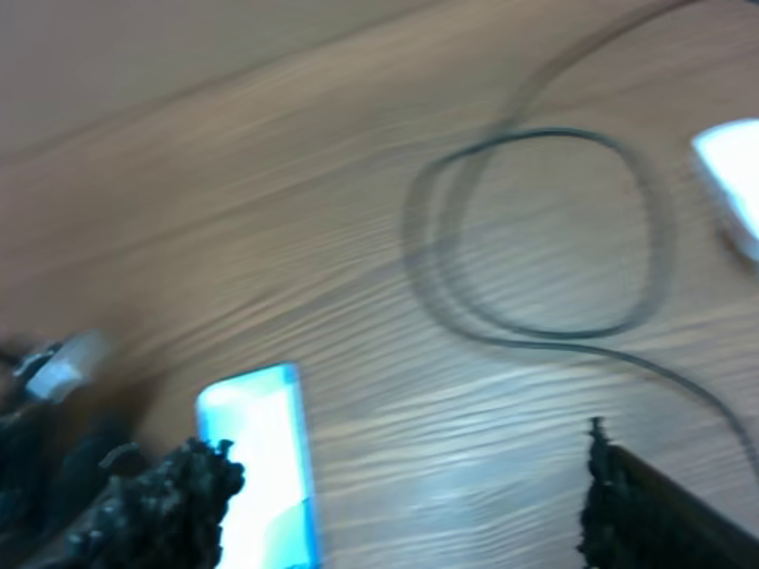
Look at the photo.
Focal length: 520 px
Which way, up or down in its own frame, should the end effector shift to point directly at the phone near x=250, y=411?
down
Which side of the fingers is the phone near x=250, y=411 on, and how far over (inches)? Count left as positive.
+4.9
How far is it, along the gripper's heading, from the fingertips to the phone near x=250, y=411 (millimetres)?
241
